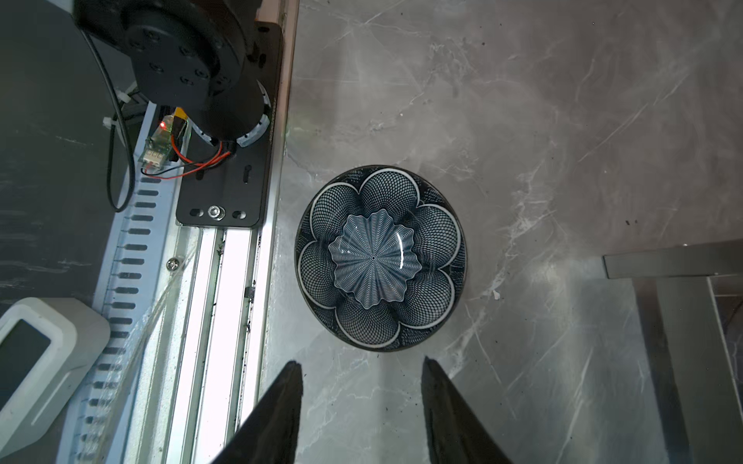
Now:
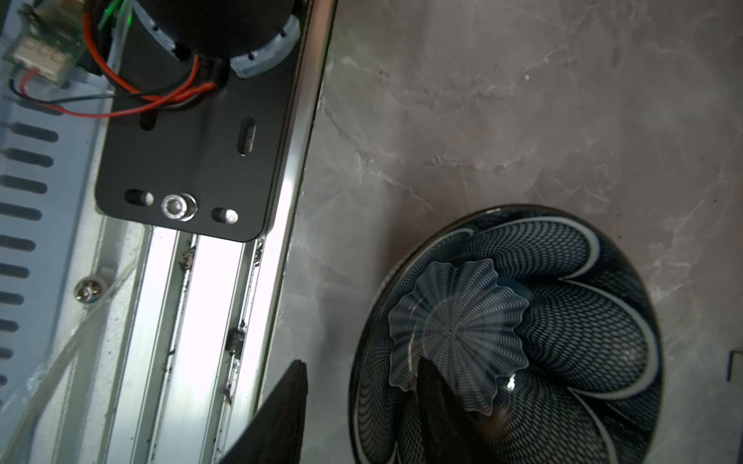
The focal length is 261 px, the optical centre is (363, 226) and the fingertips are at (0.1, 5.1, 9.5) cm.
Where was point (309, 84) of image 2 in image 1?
[278, 144]
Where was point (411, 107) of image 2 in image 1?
[335, 144]
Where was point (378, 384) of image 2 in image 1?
[329, 285]
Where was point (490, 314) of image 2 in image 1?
[396, 244]
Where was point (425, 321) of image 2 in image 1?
[356, 254]
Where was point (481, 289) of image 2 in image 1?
[387, 229]
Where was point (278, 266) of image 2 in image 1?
[271, 242]
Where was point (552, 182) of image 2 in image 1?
[430, 167]
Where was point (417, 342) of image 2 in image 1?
[354, 266]
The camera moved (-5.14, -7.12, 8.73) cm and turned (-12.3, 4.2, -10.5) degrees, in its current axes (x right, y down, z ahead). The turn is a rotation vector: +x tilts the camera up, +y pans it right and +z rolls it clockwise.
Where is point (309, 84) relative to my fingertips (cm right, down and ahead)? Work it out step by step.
In image 1: (278, 144)
Lens distortion: small
With the camera's turn undone = (278, 144) rotated by (12.3, -4.2, 10.5) degrees = (270, 55)
Shift in x = 270 − 309 = -39 px
Pixels from centre = 270 − 363 = -93 px
Depth = (focal length × move right − pixels from centre × move ahead) ÷ shift = (261 × (-5.14) − (-93) × 8.73) ÷ (-39) = (-1341.54 − (-811.89)) ÷ (-39) = -529.65 ÷ (-39) = 13.6 cm
Right of the camera ≈ -2.8 cm
Down from the camera ≈ -7.0 cm
From the fingertips = (right, down, depth) − fingertips = (-2.8, -7.0, 13.6) − (0.1, 5.1, 9.5) = (-2.9, -12.1, 4.1) cm
Between the fingers? no
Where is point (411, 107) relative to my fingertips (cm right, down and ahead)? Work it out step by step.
In image 1: (335, 144)
Lens distortion: small
With the camera's turn undone = (335, 144) rotated by (12.3, -4.2, 10.5) degrees = (334, 70)
Shift in x = 334 − 411 = -77 px
Pixels from centre = 334 − 363 = -29 px
Depth = (focal length × move right − pixels from centre × move ahead) ÷ shift = (261 × (-5.14) − (-29) × 8.73) ÷ (-77) = (-1341.54 − (-253.17)) ÷ (-77) = -1088.37 ÷ (-77) = 14.1 cm
Right of the camera ≈ 2.6 cm
Down from the camera ≈ -6.1 cm
From the fingertips = (right, down, depth) − fingertips = (2.6, -6.1, 14.1) − (0.1, 5.1, 9.5) = (2.5, -11.2, 4.6) cm
Between the fingers? no
